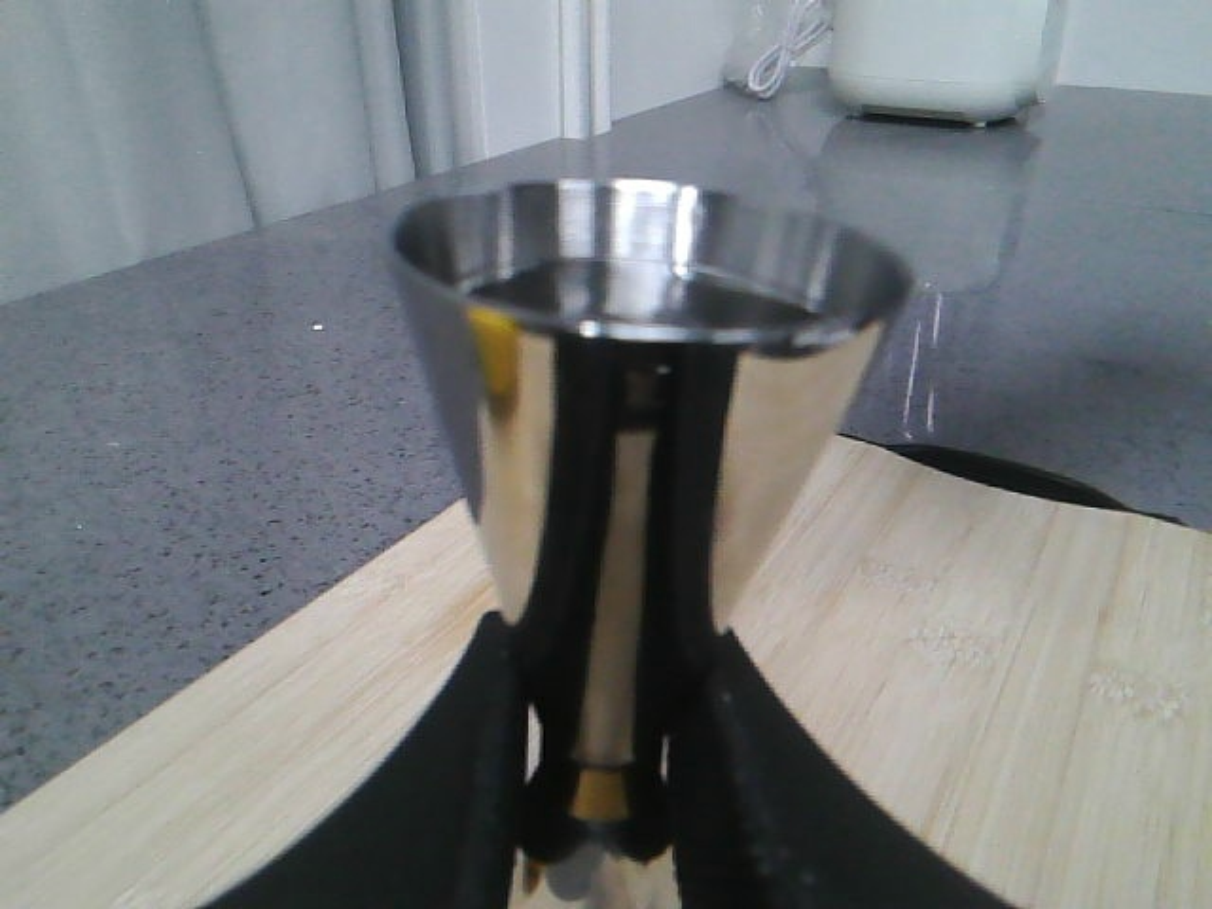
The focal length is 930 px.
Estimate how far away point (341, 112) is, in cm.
65.7
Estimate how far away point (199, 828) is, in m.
0.188
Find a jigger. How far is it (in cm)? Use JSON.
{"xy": [646, 349], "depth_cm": 6.3}
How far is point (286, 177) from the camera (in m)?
0.639
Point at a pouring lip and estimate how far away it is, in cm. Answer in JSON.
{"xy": [822, 330], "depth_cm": 6.8}
